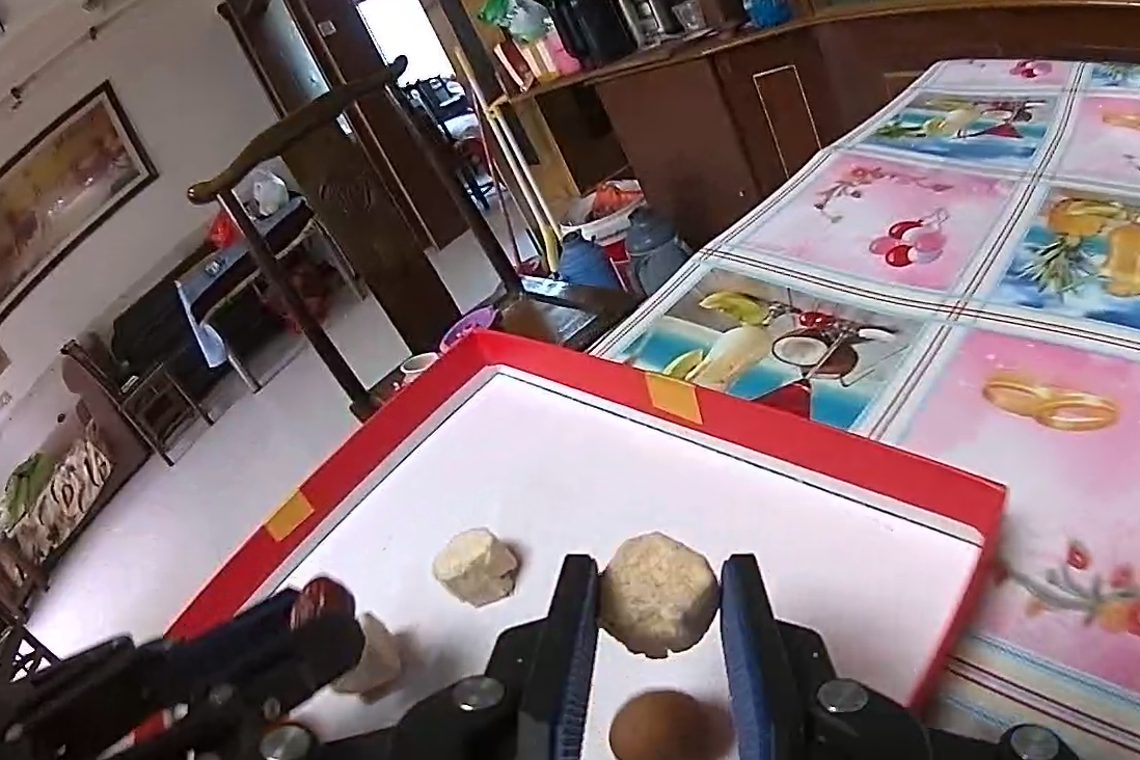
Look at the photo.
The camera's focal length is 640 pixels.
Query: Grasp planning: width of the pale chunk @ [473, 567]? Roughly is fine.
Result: approx. 3 cm
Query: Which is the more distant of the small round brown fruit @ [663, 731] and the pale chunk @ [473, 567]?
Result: the pale chunk
